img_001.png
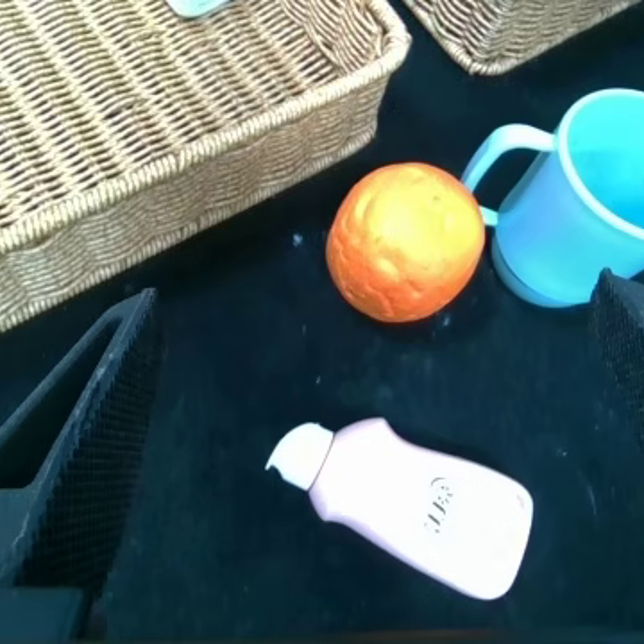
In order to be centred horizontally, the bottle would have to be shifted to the left.
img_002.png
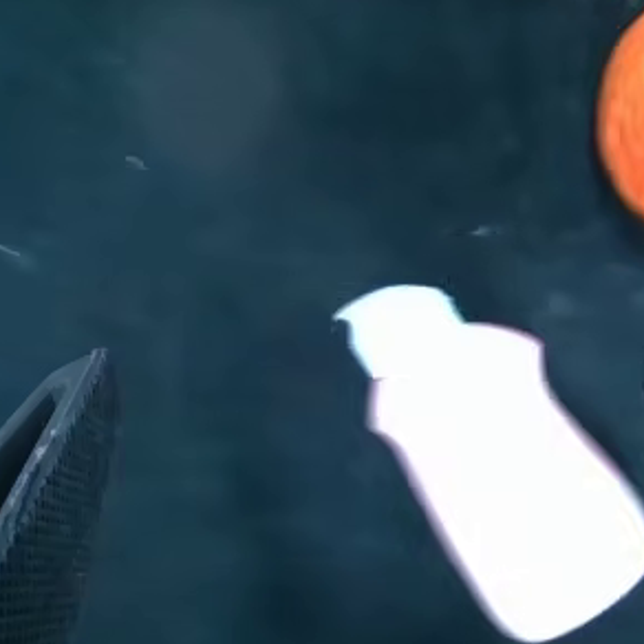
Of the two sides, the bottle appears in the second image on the right.
